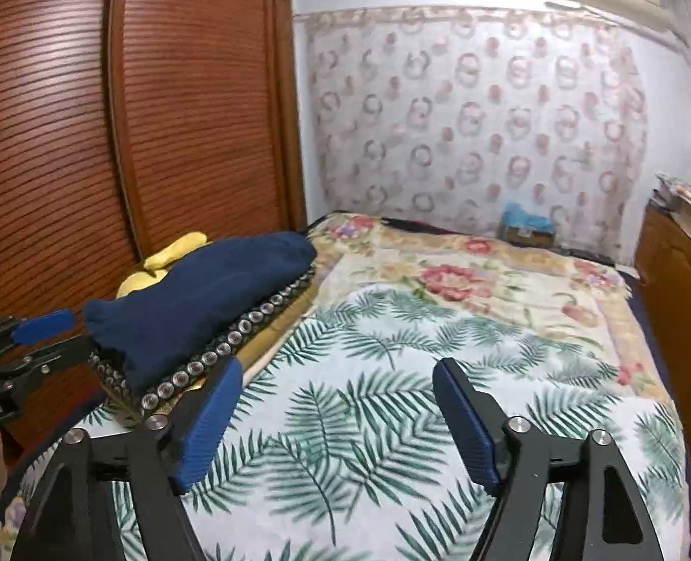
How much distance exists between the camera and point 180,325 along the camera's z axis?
0.31 m

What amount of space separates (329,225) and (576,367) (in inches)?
44.81

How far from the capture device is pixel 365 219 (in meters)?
1.45

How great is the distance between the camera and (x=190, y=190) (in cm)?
86.8

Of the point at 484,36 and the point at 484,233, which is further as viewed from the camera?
the point at 484,233

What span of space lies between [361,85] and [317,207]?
1.00m

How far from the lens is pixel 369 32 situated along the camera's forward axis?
5.130 feet

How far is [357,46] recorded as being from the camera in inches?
64.69

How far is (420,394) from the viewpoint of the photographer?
0.31 metres

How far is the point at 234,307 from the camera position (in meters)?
0.34

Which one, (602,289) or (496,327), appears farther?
(602,289)

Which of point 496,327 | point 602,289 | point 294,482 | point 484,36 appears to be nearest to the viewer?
point 294,482

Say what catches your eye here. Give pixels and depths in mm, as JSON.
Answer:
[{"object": "floral blanket", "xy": [473, 276], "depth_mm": 1058}, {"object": "leaf-print bedspread", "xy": [397, 423], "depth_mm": 280}]

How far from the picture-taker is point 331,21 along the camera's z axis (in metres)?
1.60

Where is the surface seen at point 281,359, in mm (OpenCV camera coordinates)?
(-78, 97, 368)

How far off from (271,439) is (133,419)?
0.18m

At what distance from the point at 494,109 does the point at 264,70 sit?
133.7cm

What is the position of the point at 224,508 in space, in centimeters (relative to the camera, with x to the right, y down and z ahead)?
(-10.2, 19.5, 19.9)
